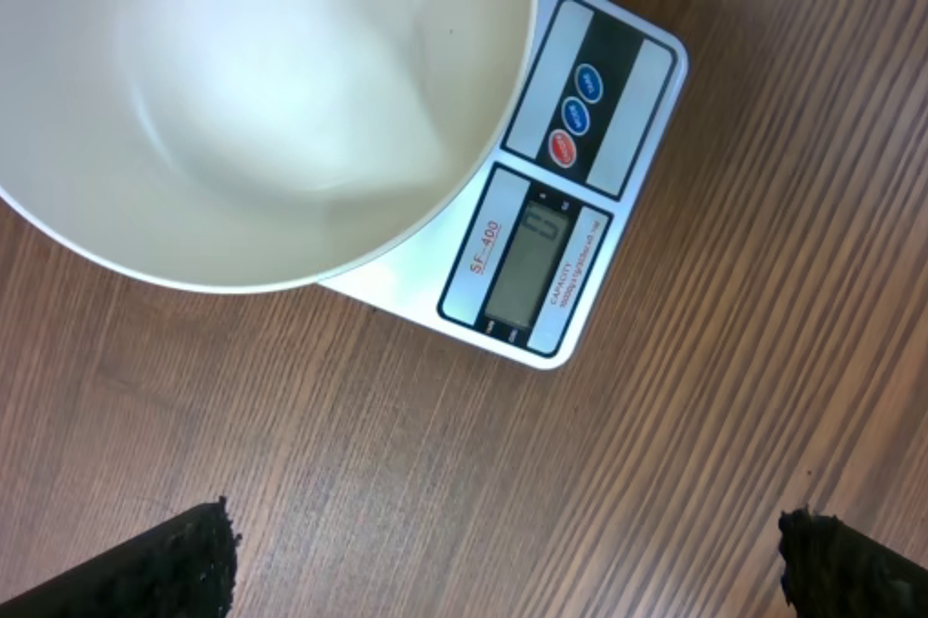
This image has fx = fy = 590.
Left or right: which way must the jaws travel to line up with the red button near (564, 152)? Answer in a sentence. To center on the red button near (564, 152), the arm must translate right.
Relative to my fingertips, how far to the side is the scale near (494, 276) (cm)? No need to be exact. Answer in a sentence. To line the gripper up with the scale near (494, 276), it needs to move 1 centimetre to the left.
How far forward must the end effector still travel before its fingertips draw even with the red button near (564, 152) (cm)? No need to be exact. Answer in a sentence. The approach depth from the fingertips to the red button near (564, 152) is about 18 centimetres.
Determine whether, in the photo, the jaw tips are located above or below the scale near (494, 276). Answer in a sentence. The jaw tips appear below the scale near (494, 276) in the photo.
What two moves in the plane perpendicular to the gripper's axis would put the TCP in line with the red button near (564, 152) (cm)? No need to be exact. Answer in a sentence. To center the red button near (564, 152) on the tool axis, the gripper moves 2 centimetres to the right and 3 centimetres up.
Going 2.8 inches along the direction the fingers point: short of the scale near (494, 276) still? Yes.
